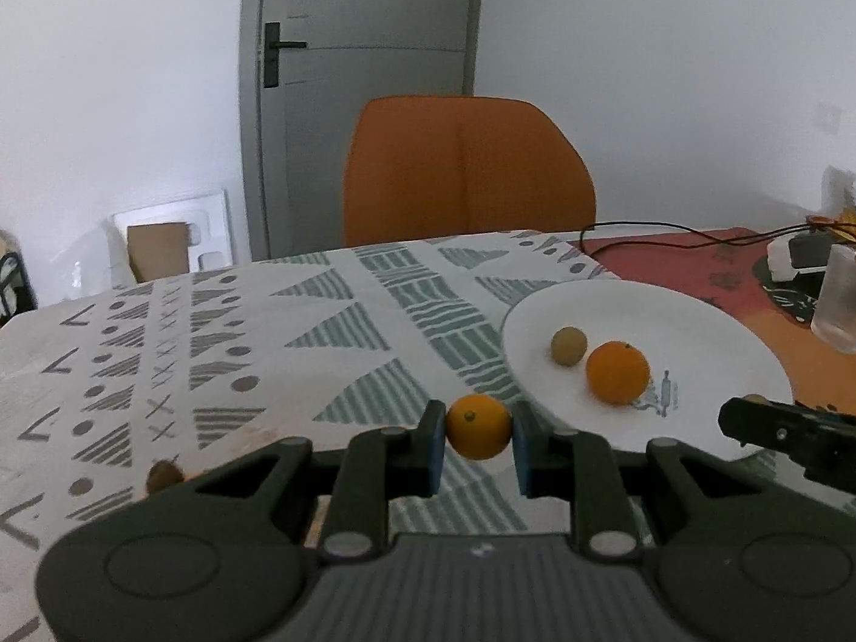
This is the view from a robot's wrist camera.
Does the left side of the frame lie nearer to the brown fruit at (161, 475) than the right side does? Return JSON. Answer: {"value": "yes"}
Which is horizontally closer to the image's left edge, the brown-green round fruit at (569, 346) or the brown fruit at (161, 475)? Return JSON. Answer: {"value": "the brown fruit"}
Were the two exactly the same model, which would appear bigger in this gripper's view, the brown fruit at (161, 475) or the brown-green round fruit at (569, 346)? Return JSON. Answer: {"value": "the brown fruit"}
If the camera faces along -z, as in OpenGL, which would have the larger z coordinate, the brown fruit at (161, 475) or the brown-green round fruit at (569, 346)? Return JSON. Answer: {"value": "the brown fruit"}
